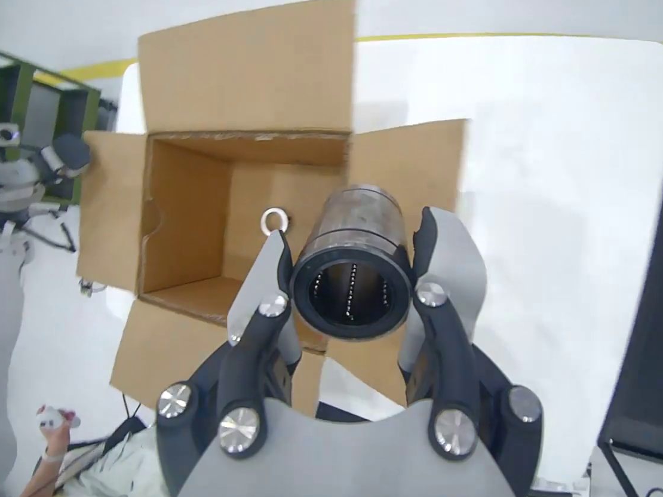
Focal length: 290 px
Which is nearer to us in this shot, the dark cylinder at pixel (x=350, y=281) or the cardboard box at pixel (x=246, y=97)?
dark cylinder
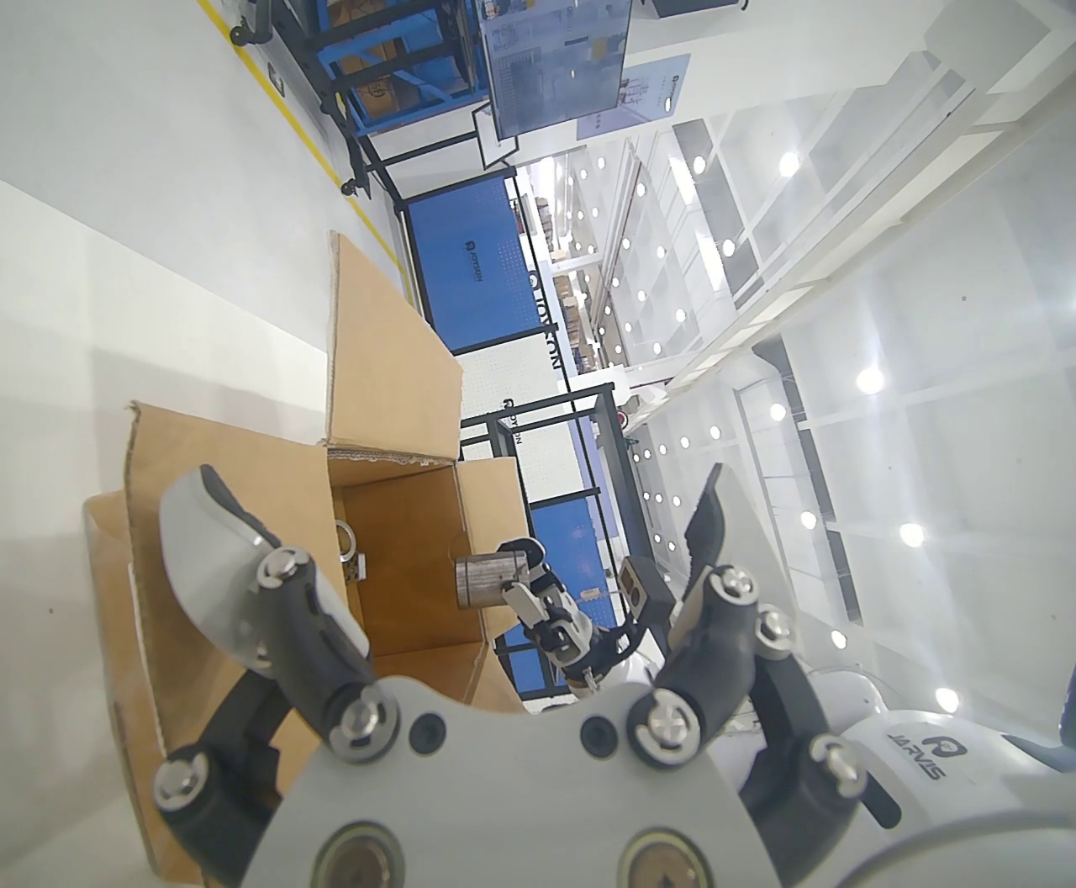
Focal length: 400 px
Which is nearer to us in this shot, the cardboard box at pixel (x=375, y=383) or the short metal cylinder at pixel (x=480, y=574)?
cardboard box
